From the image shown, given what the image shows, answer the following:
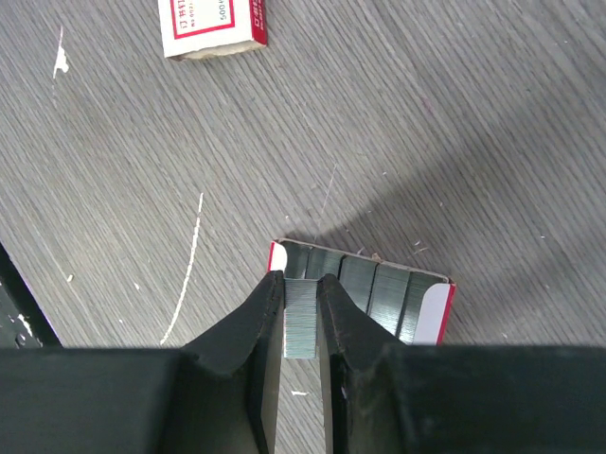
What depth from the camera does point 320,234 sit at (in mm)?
166

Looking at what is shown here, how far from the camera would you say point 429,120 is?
0.146 meters

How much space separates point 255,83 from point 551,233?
4.85 inches

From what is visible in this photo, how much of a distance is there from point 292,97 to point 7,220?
0.177 m

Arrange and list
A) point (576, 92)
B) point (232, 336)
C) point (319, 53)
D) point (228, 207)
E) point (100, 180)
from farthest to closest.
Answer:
point (100, 180) → point (228, 207) → point (319, 53) → point (576, 92) → point (232, 336)

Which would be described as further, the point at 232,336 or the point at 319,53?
the point at 319,53

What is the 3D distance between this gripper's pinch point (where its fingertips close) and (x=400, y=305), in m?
0.038

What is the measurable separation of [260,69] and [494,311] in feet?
0.423

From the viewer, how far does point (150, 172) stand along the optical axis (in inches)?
7.42

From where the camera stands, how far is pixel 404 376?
33 millimetres

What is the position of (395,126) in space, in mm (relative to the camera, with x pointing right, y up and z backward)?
(34, 37, -150)

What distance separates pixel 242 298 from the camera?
18.3 centimetres

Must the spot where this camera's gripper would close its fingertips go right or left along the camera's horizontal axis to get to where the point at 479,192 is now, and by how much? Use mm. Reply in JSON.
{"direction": "right", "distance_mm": 64}

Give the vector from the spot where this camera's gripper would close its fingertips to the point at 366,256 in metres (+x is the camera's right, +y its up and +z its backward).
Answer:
(0.027, 0.008, -0.012)

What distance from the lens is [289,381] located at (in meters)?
0.182

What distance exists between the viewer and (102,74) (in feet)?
0.619

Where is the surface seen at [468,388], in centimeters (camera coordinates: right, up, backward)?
(1.3, -1.3, -3.1)

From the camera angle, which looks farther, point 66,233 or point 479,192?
point 66,233

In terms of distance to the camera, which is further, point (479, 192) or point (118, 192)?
point (118, 192)

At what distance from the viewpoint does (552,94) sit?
13.2cm

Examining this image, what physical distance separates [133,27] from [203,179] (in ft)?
0.239

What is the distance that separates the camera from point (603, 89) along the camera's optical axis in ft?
0.419

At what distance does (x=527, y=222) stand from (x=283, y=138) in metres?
0.096

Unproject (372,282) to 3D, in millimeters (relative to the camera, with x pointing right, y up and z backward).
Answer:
(26, -21, -155)

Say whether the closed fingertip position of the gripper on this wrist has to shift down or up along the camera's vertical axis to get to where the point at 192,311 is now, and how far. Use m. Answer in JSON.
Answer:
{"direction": "down", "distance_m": 0.020}

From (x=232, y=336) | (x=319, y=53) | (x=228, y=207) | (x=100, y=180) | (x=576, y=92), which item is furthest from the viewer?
(x=100, y=180)

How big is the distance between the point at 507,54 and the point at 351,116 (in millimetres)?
56
